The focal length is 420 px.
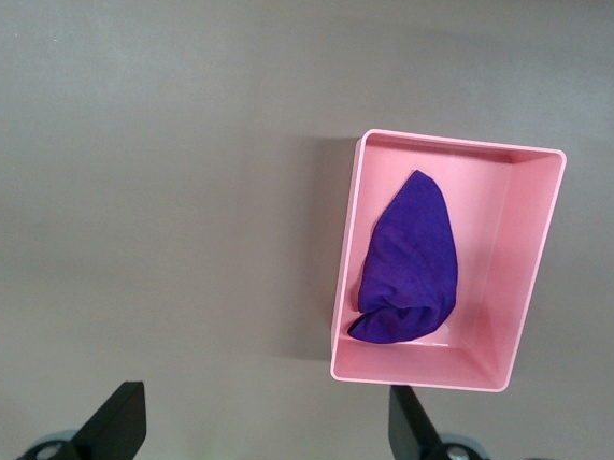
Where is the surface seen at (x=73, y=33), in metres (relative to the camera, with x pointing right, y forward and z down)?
(-0.297, 0.527, -0.250)

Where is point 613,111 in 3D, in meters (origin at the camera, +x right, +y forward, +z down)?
(0.416, 0.573, -0.161)

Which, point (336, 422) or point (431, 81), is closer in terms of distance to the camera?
point (431, 81)

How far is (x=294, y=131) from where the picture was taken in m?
0.564

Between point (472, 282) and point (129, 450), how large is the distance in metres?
0.573

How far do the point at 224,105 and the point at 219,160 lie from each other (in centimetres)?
7.2

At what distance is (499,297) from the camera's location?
58.4 centimetres

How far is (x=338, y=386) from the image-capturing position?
655 millimetres

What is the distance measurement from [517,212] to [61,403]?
0.744m

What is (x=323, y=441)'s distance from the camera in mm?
677

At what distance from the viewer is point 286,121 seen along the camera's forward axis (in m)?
0.561

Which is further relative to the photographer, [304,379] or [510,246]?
[304,379]

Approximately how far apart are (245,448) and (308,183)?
45.1 cm

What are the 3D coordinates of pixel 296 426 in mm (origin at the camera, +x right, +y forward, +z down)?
(-18, 669, 321)

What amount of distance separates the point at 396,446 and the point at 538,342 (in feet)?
2.033

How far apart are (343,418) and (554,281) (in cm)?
39.1

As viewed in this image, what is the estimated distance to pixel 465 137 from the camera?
1.885 feet

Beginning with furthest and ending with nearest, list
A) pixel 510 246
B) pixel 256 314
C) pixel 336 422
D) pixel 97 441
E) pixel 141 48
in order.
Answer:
pixel 336 422, pixel 256 314, pixel 510 246, pixel 141 48, pixel 97 441

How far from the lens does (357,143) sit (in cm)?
56.0

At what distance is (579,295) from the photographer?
2.076 ft

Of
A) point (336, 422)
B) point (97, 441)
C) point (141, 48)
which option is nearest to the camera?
point (97, 441)

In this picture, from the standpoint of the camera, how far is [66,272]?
59.6cm

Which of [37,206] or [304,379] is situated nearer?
[37,206]
